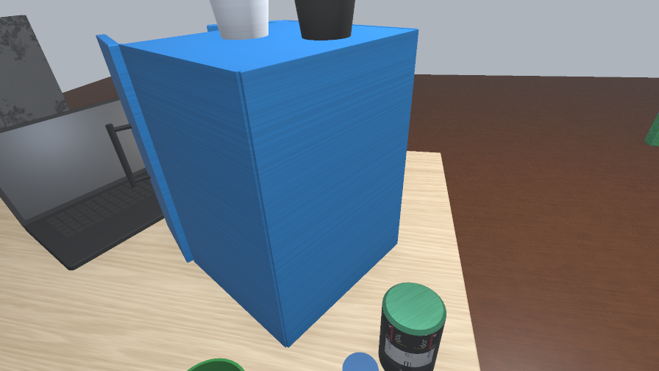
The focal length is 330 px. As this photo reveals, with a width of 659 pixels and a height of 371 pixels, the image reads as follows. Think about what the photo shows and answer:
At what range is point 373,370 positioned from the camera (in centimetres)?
27.0

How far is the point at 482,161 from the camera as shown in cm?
248.1

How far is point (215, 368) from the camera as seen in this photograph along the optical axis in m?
0.364

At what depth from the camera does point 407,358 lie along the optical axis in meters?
0.385

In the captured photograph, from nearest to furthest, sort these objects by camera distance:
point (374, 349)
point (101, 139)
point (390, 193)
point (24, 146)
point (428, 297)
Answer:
1. point (428, 297)
2. point (374, 349)
3. point (390, 193)
4. point (24, 146)
5. point (101, 139)

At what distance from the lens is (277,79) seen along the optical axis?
29.4 cm

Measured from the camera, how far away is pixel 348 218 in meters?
0.469

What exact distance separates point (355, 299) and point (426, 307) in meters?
0.168

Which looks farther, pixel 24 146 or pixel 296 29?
pixel 24 146

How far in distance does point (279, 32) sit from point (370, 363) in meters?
0.421

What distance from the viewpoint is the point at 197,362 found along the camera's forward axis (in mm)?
452

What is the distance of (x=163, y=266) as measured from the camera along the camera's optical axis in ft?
1.992

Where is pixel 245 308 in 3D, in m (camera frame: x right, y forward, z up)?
(-0.132, 0.517, -0.192)

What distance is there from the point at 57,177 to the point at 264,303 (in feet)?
2.130

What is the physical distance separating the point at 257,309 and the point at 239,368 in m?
0.130

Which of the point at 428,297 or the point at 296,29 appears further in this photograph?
the point at 296,29

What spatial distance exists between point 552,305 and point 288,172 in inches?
60.59

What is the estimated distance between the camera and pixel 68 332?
1.635 feet

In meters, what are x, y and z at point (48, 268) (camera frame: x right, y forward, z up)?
(-0.522, 0.614, -0.154)

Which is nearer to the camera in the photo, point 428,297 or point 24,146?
point 428,297

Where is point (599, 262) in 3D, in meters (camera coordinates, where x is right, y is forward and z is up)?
(1.306, 1.594, -0.371)

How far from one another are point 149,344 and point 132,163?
0.559 m

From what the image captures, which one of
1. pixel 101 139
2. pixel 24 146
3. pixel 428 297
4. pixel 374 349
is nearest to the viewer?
pixel 428 297
